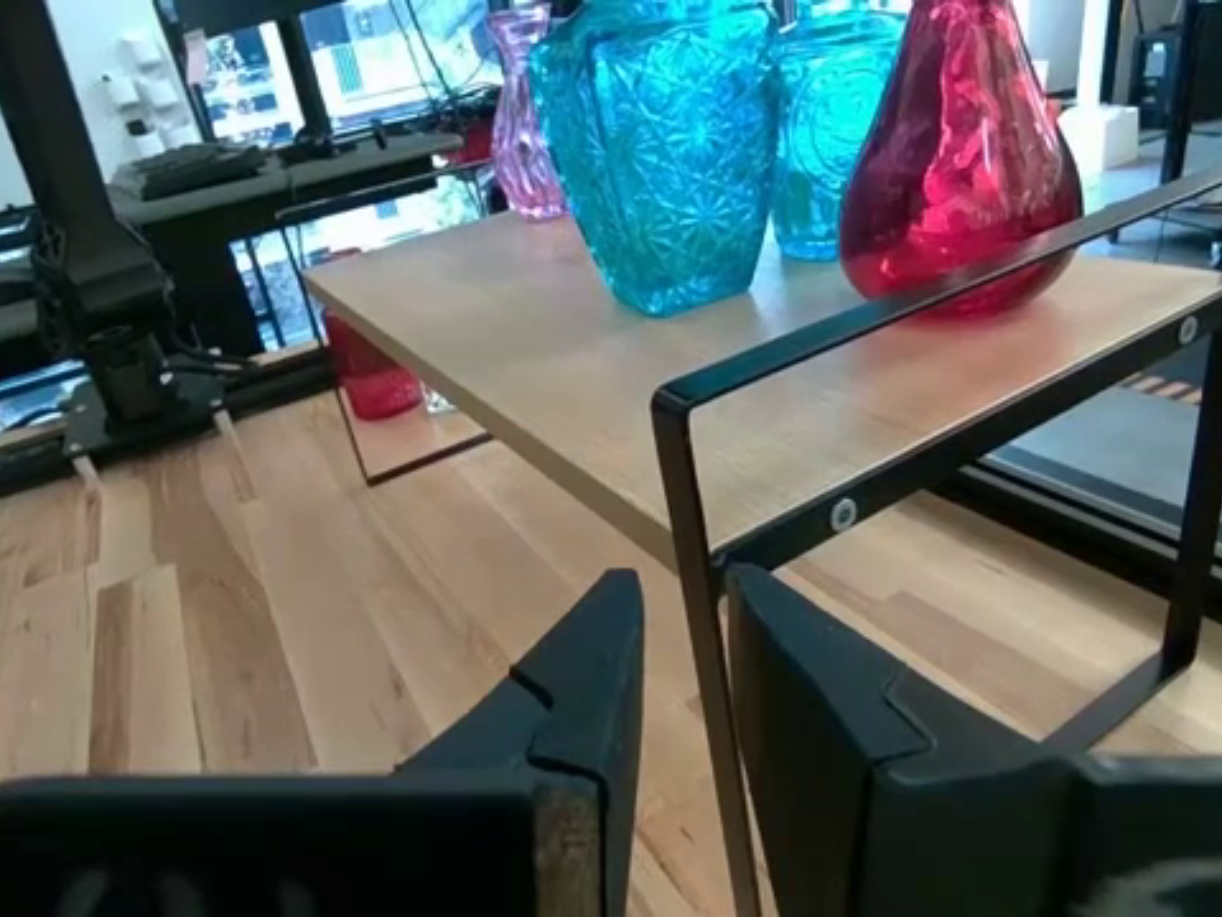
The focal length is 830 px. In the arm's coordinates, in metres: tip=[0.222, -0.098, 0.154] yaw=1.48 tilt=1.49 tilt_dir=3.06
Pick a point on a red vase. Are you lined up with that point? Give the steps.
Red vase: at (966, 182)
Spot straight below the gripper: below the picture
Gap right in the picture ≈ 0.092 m
Gap up in the picture ≈ 0.147 m
Picture right, in the arm's axes = (cos(yaw), sin(yaw)) = (cos(1.48), sin(1.48)) = (0.091, 0.996)
Picture up, in the arm's axes = (-sin(yaw), cos(yaw)) = (-0.996, 0.091)
Move = gap right × picture right + gap up × picture up = 0.092 × (0.091, 0.996) + 0.147 × (-0.996, 0.091) = (-0.138, 0.105) m
New position = tip + move = (0.222, -0.098) + (-0.138, 0.105) = (0.084, 0.007) m
Distance to move = √((-0.138)² + 0.105²) = 0.173 m
Lined up (within 0.02 m)? 0.173 ≥ 0.02, so no
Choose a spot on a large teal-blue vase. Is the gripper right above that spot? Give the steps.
Large teal-blue vase: at (655, 77)
Spot straight below the gripper: below the picture
Gap right in the picture ≈ 0.014 m
Gap up in the picture ≈ 0.190 m
Picture right, in the arm's axes = (cos(yaw), sin(yaw)) = (cos(1.48), sin(1.48)) = (0.091, 0.996)
Picture up, in the arm's axes = (-sin(yaw), cos(yaw)) = (-0.996, 0.091)
Move = gap right × picture right + gap up × picture up = 0.014 × (0.091, 0.996) + 0.190 × (-0.996, 0.091) = (-0.188, 0.031) m
New position = tip + move = (0.222, -0.098) + (-0.188, 0.031) = (0.034, -0.067) m
Distance to move = √((-0.188)² + 0.031²) = 0.191 m
Lined up (within 0.02 m)? 0.191 ≥ 0.02, so no
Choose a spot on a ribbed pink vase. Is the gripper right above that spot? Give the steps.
Ribbed pink vase: at (525, 169)
Spot straight below the gripper: below the picture
Gap right in the picture ≈ -0.056 m
Gap up in the picture ≈ 0.408 m
Picture right, in the arm's axes = (cos(yaw), sin(yaw)) = (cos(1.48), sin(1.48)) = (0.091, 0.996)
Picture up, in the arm's axes = (-sin(yaw), cos(yaw)) = (-0.996, 0.091)
Move = gap right × picture right + gap up × picture up = -0.056 × (0.091, 0.996) + 0.408 × (-0.996, 0.091) = (-0.411, -0.019) m
New position = tip + move = (0.222, -0.098) + (-0.411, -0.019) = (-0.189, -0.117) m
Distance to move = √((-0.411)² + (-0.019)²) = 0.411 m
Lined up (within 0.02 m)? 0.411 ≥ 0.02, so no
